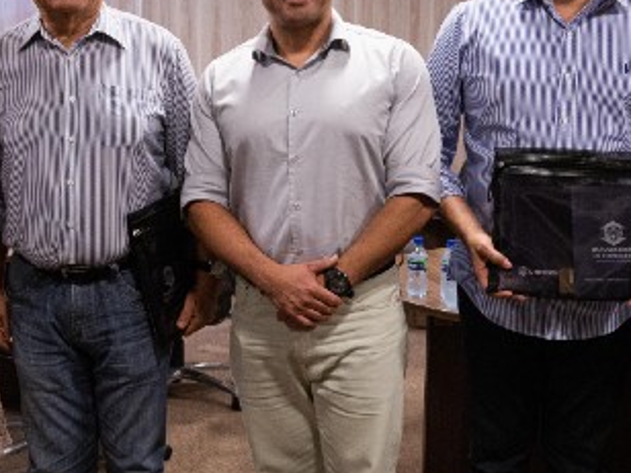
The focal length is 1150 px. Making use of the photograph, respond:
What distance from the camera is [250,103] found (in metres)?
2.10

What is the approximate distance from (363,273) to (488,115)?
0.39 meters

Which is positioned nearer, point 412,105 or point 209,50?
point 412,105

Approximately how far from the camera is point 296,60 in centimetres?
210

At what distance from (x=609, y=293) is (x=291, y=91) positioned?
2.16ft

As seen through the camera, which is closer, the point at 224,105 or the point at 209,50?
the point at 224,105

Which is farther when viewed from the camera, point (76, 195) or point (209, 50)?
point (209, 50)

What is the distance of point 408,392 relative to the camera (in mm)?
4698

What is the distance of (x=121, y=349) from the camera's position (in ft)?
7.45

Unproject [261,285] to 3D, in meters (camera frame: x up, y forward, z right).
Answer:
(-0.09, 2.06, -0.10)

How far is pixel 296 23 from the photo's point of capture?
2062 mm

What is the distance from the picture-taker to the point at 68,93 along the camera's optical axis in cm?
221

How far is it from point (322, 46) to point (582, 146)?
1.64ft

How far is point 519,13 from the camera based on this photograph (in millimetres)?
2151

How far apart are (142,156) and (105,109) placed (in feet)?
0.38

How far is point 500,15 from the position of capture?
7.11 ft

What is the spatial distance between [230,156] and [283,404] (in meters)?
0.48

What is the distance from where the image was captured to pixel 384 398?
2110 millimetres

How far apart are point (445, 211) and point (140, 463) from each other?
0.81 meters

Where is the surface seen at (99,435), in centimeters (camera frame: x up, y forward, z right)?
(-42, 238, -46)

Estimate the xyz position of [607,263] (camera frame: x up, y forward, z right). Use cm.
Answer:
(-5, 199, 50)
